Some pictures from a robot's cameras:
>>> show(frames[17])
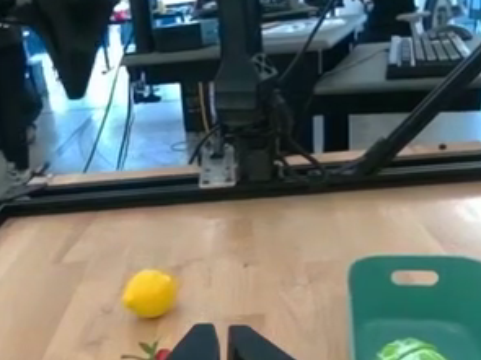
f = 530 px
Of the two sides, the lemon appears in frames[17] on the left.
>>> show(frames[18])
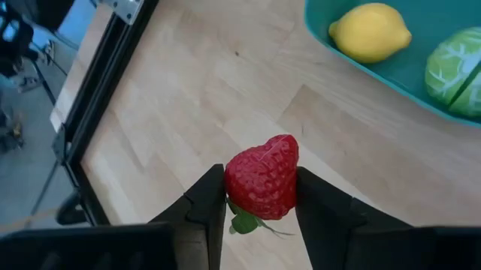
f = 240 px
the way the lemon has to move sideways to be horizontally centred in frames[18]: left.
